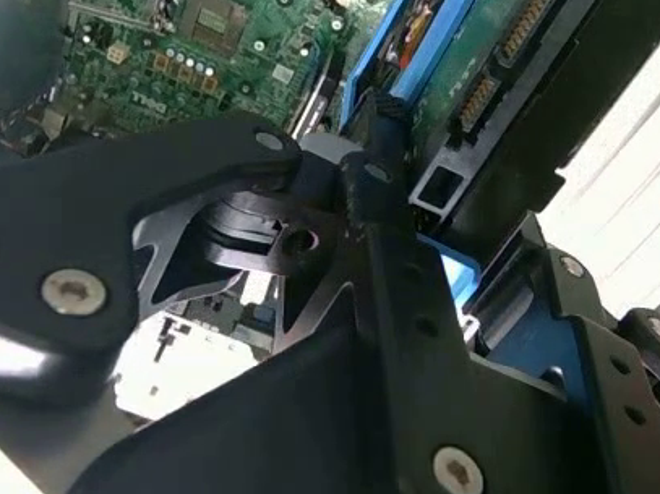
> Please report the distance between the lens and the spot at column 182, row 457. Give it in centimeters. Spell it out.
Six centimetres
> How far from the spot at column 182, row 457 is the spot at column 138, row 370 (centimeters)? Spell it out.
Seventy centimetres
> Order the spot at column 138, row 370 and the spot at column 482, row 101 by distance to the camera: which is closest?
The spot at column 482, row 101
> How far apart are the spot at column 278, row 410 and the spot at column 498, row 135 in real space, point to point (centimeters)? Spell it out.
Seven centimetres
